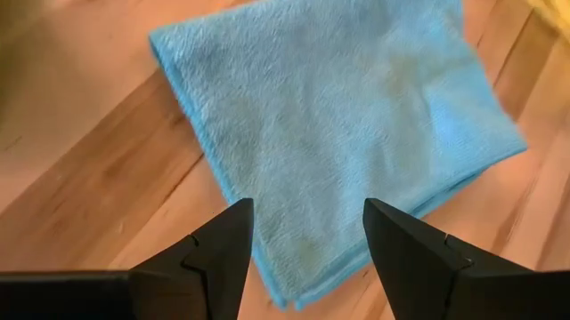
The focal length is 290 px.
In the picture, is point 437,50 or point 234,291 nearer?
point 234,291

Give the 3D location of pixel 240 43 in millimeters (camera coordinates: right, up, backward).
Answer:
(-24, 63, -151)

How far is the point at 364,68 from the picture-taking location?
185 millimetres

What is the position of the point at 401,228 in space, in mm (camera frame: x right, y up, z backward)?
(31, -18, -79)

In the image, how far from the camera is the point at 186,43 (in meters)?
0.138

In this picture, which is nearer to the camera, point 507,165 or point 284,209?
point 284,209

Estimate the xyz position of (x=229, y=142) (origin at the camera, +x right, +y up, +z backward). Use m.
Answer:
(-0.029, 0.010, -0.147)

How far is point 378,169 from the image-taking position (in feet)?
0.586

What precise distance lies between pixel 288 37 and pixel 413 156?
11.0cm

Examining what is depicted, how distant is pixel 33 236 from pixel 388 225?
134 mm

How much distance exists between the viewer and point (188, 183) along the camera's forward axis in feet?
0.452

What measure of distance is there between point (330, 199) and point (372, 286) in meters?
0.062

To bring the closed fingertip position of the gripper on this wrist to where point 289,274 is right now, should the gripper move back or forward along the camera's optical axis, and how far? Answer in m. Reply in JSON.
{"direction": "forward", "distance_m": 0.042}

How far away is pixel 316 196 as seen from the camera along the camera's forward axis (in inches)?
6.49

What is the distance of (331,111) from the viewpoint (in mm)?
173

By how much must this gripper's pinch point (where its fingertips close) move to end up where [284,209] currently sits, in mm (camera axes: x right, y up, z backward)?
(-12, -6, -47)

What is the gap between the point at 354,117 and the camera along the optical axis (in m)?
0.178

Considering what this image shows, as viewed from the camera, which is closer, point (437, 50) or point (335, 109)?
point (335, 109)

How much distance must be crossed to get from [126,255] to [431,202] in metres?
0.179

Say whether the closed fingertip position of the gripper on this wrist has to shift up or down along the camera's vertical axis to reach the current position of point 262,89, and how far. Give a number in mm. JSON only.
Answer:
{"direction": "up", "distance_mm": 59}

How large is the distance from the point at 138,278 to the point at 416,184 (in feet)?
0.595

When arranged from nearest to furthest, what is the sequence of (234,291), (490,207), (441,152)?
(234,291), (441,152), (490,207)

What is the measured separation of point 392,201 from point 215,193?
106 mm

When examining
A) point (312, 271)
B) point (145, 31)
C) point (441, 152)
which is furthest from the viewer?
point (441, 152)

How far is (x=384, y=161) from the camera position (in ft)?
0.597

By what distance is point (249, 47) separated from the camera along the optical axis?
0.153 m

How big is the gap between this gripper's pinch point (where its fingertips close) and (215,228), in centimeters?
4.3
